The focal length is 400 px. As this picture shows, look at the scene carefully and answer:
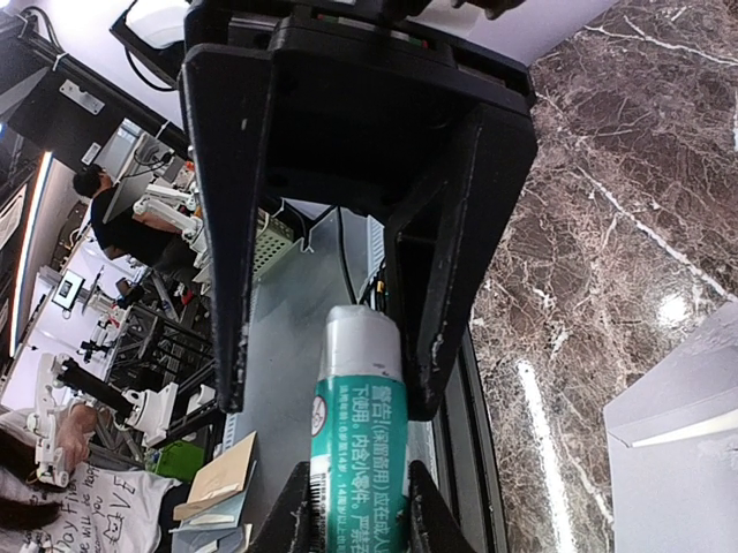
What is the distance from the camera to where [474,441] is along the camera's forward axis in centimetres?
31.2

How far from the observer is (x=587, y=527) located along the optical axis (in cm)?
20.4

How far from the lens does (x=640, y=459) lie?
202 millimetres

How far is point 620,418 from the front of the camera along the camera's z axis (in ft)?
0.737

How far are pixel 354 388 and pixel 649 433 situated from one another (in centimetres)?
24.9

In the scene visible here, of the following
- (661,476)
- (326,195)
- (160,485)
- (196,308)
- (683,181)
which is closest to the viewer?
(326,195)

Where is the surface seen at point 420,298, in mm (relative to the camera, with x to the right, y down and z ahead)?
(18, 6, 117)

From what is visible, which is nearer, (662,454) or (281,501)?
(281,501)

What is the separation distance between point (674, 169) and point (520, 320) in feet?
0.687

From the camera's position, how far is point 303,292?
0.684 meters

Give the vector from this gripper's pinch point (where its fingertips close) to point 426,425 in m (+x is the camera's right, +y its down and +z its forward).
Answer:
(0.064, 0.089, 0.260)

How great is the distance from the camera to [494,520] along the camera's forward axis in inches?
10.17

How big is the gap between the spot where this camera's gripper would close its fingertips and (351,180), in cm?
9.1

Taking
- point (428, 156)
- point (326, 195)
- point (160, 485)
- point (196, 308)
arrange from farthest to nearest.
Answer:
1. point (196, 308)
2. point (160, 485)
3. point (326, 195)
4. point (428, 156)

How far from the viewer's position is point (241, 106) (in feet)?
0.240

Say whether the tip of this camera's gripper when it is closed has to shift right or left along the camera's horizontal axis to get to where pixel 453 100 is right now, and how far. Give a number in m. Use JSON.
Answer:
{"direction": "right", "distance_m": 0.023}

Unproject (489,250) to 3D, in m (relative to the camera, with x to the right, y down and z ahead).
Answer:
(0.031, -0.006, 0.089)

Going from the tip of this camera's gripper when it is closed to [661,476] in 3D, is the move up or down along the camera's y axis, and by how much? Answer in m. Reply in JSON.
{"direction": "down", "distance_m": 0.080}

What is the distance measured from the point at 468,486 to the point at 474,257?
28.0cm

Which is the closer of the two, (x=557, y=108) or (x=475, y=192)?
(x=475, y=192)

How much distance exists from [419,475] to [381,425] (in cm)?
1.5

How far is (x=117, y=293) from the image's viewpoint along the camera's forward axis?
3068 mm

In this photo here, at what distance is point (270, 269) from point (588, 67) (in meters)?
0.723

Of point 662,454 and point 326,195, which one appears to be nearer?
point 326,195

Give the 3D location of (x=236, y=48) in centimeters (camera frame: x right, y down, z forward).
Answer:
(-2.6, -4.9, 7.2)

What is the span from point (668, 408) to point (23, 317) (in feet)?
14.150

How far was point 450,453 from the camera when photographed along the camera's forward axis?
323 mm
